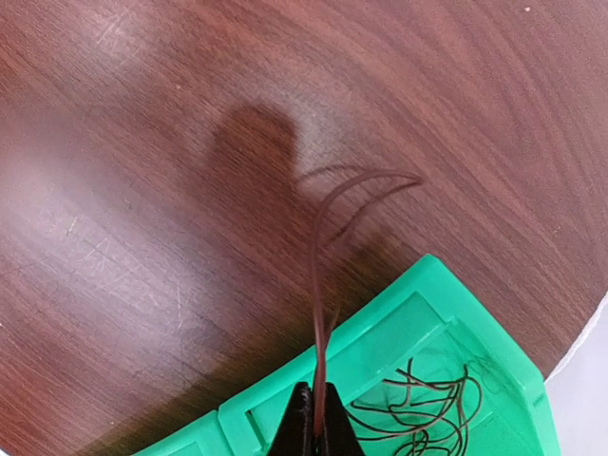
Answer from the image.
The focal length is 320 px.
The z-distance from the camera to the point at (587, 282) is 0.18 meters.
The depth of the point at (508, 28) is 0.13 meters.
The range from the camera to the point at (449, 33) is 0.13 meters.
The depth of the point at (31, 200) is 0.12 meters.
